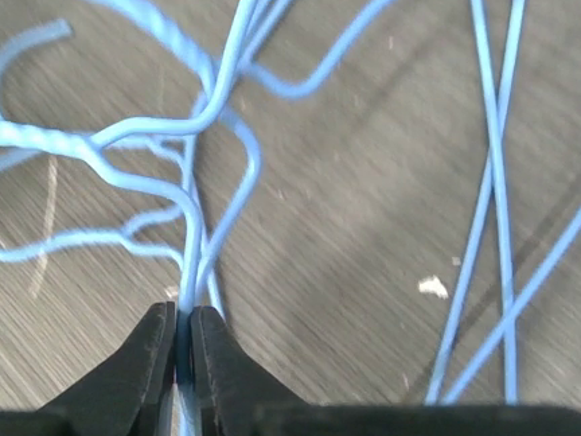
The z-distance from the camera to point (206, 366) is 9.6 centimeters.
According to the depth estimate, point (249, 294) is 24.4 centimeters from the camera.
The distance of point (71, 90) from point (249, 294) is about 12.9 centimeters.
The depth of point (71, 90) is 26.8 centimeters.
